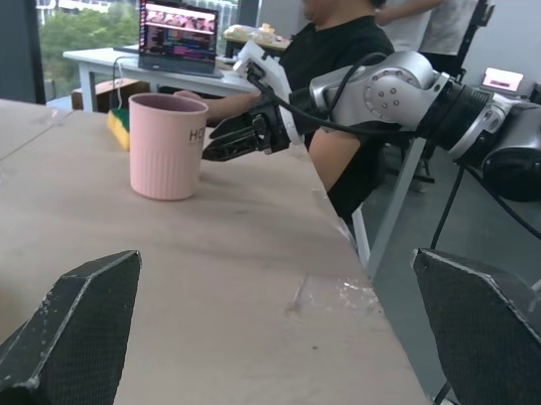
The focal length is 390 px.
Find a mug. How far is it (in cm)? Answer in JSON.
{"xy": [168, 144], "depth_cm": 36.4}
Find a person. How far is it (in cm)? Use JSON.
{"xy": [332, 60], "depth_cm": 87.1}
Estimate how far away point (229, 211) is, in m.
0.401
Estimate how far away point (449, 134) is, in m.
0.357
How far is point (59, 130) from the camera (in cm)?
52.7
